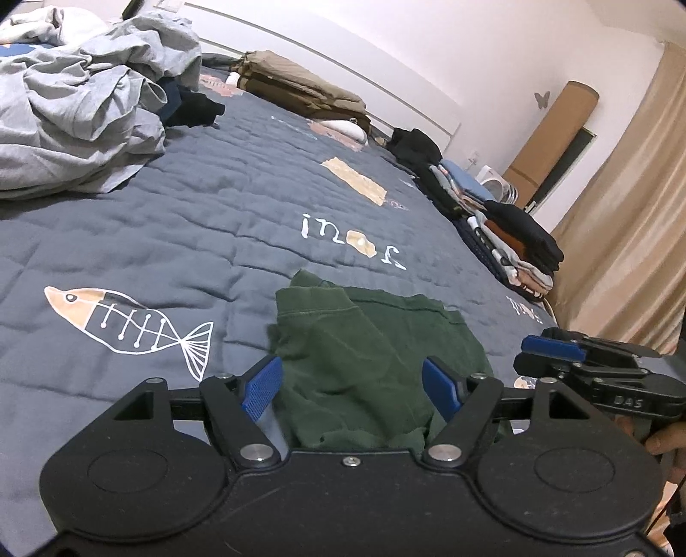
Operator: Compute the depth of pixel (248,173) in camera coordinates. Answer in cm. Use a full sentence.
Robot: From where the picture was taken, pixel (248,173) is about 47.9 centimeters away.
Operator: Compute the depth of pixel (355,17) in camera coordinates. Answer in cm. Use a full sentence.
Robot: From where the picture was taken, pixel (355,17) is about 122.6 centimeters away.
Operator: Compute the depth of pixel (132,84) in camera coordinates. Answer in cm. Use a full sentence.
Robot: From where the picture was taken, pixel (132,84) is about 25.3 centimeters away.
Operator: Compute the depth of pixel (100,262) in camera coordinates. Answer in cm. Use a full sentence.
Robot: From where the picture was taken, pixel (100,262) is about 19.6 centimeters away.
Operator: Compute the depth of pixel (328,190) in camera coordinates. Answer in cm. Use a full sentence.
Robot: From where the picture was taken, pixel (328,190) is about 63.8 centimeters away.
